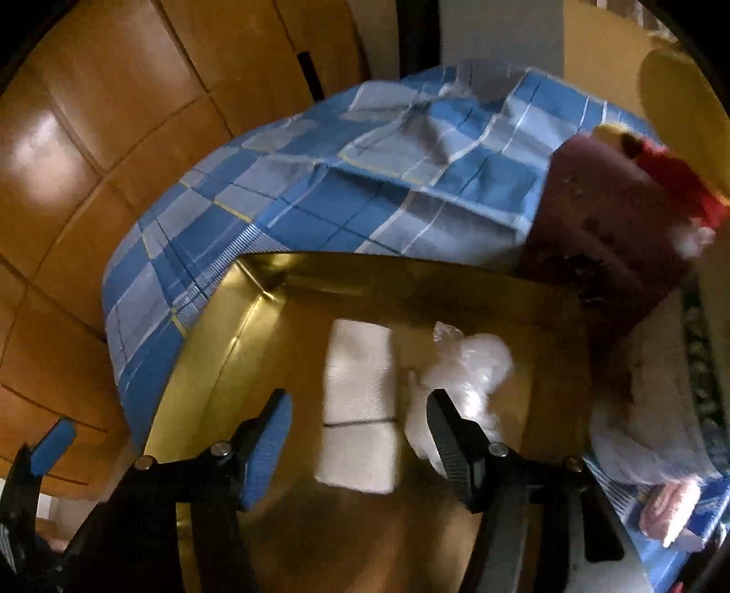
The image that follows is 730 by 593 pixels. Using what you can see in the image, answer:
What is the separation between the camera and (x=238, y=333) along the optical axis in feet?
0.83

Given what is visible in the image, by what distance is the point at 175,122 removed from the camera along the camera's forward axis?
1.770 feet

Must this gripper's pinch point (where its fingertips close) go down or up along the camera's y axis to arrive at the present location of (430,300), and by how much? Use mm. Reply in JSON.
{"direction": "up", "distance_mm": 50}

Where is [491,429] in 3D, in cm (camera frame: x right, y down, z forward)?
(7.3, 6.1, 13.3)

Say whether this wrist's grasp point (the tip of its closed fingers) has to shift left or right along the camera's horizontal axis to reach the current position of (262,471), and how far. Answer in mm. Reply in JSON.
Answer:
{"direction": "left", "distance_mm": 32}

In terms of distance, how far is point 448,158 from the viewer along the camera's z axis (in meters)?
0.30

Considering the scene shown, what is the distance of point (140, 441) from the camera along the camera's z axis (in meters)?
0.22

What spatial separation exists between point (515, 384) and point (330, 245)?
0.22m

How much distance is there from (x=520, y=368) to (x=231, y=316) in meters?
0.24

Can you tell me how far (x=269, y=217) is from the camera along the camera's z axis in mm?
337

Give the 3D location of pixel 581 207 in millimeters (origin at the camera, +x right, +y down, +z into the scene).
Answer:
(130, -65, 115)

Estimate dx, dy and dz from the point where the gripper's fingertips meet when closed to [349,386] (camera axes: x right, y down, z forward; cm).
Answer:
(-0.7, 0.4, 3.7)

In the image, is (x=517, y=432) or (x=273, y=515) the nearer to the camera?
(x=517, y=432)

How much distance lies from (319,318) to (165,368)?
0.20 meters

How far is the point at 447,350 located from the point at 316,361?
0.11 m

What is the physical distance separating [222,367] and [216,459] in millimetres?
191

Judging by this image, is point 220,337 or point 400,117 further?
point 400,117

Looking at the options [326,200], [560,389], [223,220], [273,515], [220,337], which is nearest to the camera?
[560,389]

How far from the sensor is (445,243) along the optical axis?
0.24 meters

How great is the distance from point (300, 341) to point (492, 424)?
162 mm

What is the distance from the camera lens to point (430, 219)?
0.26 m

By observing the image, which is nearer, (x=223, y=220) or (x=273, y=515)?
(x=273, y=515)

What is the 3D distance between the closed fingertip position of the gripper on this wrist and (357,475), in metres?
0.06

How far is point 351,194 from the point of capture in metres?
0.31

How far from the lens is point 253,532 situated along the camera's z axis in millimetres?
158

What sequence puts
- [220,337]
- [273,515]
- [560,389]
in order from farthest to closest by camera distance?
1. [220,337]
2. [273,515]
3. [560,389]

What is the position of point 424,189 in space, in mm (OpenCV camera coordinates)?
(73, -146, 284)
